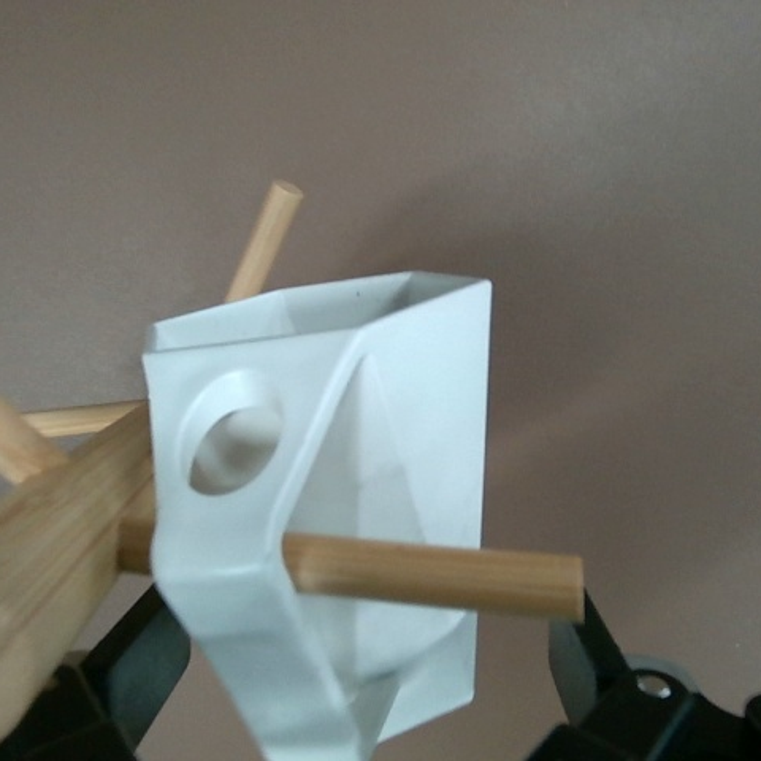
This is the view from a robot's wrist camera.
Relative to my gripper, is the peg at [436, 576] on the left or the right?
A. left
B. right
B
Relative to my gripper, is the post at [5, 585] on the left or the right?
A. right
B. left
B
